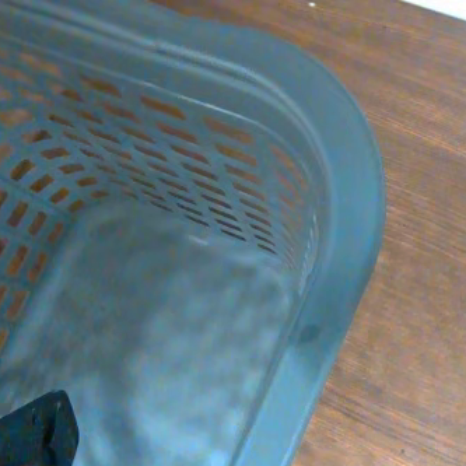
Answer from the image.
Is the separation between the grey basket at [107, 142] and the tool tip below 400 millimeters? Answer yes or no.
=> Yes.
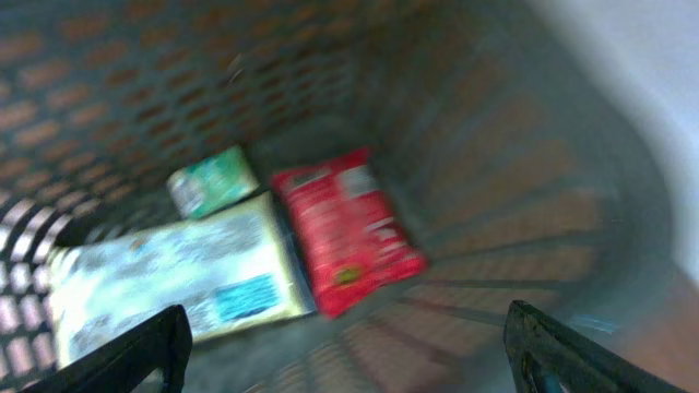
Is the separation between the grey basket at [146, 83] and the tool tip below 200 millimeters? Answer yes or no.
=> No.
